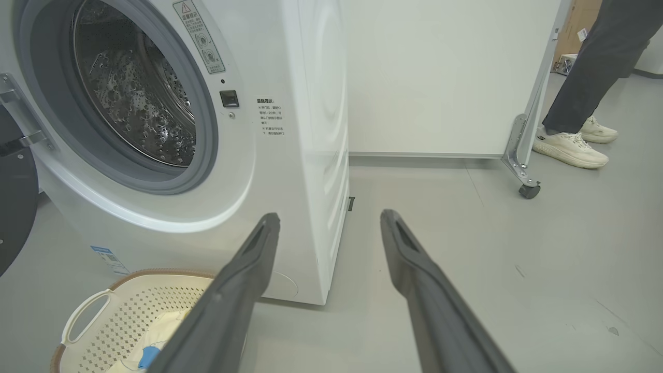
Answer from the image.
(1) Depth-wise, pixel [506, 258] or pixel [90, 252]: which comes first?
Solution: pixel [506, 258]
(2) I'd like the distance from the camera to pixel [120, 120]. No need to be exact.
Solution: roughly 529 mm
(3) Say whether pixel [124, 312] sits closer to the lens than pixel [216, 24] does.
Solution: no
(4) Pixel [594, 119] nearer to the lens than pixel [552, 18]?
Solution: no
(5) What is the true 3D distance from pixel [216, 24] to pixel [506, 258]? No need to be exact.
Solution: roughly 774 mm
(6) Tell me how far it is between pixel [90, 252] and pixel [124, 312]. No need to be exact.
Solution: roughly 408 mm
